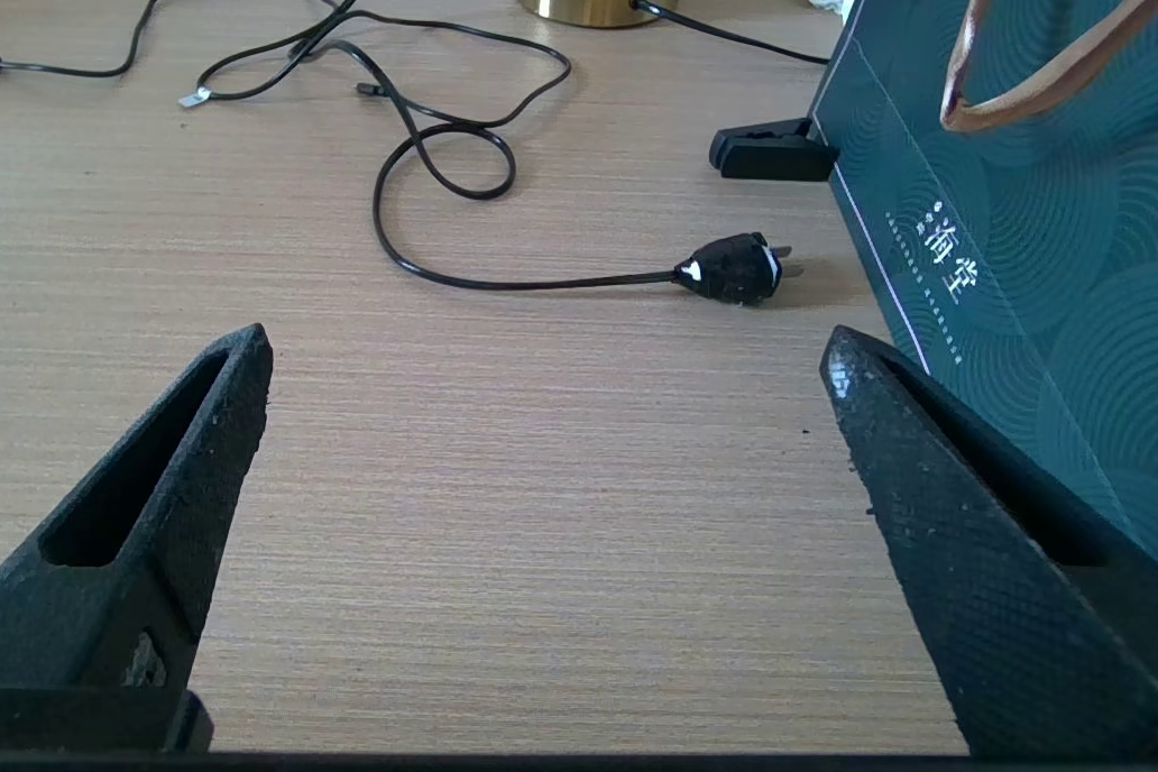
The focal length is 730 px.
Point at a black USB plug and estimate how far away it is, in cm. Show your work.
Pixel: (735, 270)
Edges: (720, 239), (750, 303)
Span in the image = √((750 − 720)² + (303 − 239)²) = 71 px
Physical span ≈ 3.4 cm
Depth = focal length × physical span ÷ span in the image = 730 × 3.4 ÷ 71 = 35.0 cm
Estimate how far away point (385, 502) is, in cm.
27.9
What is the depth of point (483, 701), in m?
0.234
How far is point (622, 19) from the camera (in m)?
0.512
